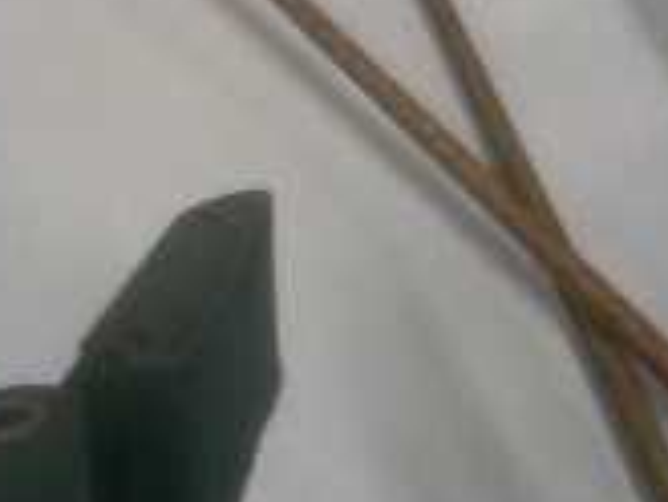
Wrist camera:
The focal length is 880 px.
Measured from the camera, pixel x=325, y=14 is 19 cm away.
Pixel x=159, y=163 lies at roughly 18 cm from the camera.
Between pixel x=443, y=159 and pixel x=220, y=394, the one closer to the camera is pixel x=220, y=394.
